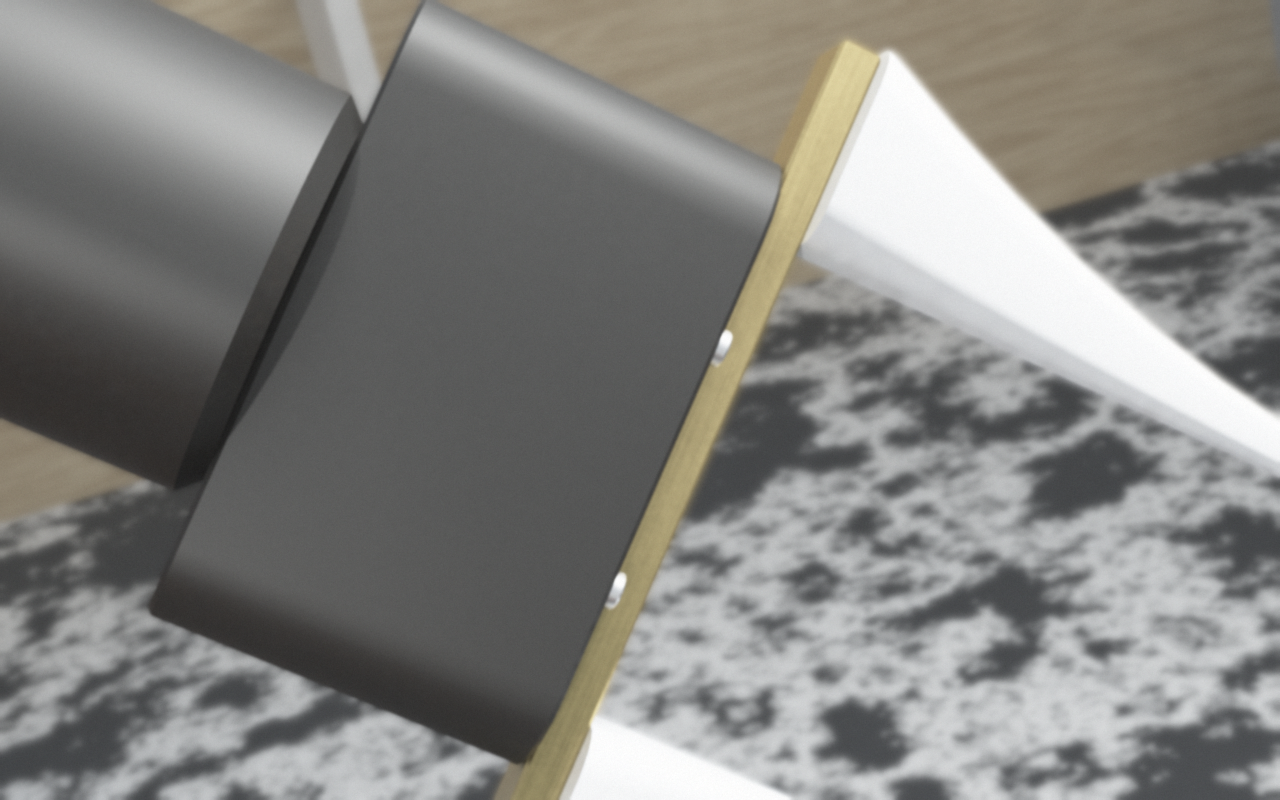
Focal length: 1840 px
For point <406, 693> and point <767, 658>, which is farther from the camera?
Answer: point <767, 658>
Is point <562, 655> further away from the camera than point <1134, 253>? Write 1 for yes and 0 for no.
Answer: 0
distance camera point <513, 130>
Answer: ~229 mm
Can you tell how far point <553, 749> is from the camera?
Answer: ~238 mm
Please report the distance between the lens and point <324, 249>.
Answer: ~226 mm
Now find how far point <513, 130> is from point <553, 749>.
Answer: ~80 mm
